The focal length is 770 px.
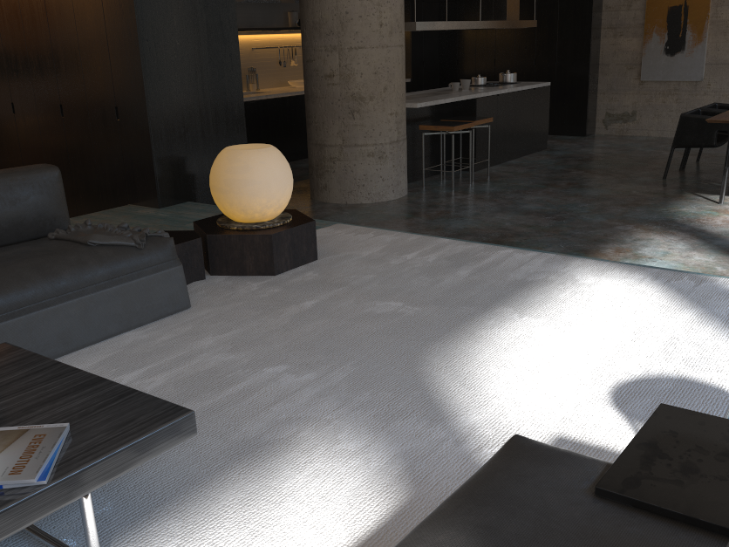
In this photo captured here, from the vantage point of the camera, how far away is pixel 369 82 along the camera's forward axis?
778cm

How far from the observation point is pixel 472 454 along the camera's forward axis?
2.31 metres

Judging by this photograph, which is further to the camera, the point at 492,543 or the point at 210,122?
the point at 210,122

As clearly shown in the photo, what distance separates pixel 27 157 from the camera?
6.91m

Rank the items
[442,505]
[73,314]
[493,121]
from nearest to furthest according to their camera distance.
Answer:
[442,505]
[73,314]
[493,121]

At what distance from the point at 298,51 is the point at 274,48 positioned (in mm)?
560

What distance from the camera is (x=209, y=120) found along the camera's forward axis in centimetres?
627

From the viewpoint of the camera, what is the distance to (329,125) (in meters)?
7.96

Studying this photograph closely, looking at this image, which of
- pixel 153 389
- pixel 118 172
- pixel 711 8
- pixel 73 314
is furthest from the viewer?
pixel 711 8

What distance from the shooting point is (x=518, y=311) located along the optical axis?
3489 mm

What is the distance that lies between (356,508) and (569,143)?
10582 millimetres

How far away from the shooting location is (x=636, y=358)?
295 cm

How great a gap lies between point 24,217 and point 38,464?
212 centimetres

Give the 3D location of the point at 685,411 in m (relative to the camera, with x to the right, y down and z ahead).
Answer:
(0.72, 0.31, 1.72)

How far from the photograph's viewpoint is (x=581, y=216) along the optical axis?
720 cm

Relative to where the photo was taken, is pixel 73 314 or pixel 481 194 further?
pixel 481 194

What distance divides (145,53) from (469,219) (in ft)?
10.5

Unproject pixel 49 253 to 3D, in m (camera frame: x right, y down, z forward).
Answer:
(-1.32, -0.08, 3.25)

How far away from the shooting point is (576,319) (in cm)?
337

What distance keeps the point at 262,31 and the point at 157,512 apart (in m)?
10.4

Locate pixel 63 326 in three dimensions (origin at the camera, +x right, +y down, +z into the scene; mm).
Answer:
(-1227, 217, 3156)

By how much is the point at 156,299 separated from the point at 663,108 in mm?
10551

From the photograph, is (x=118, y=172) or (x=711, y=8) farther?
(x=711, y=8)
